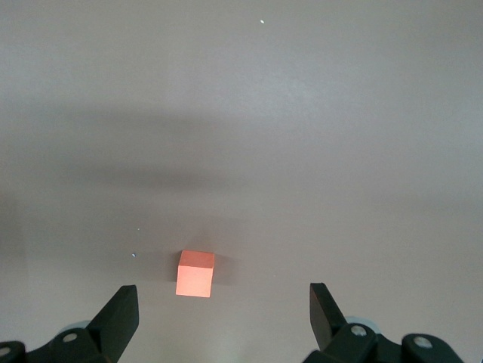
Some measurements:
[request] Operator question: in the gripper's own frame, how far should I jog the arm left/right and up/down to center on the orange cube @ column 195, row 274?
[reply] 72 millimeters left and 145 millimeters down
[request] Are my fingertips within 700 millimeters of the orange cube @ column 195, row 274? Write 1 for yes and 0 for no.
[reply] 1
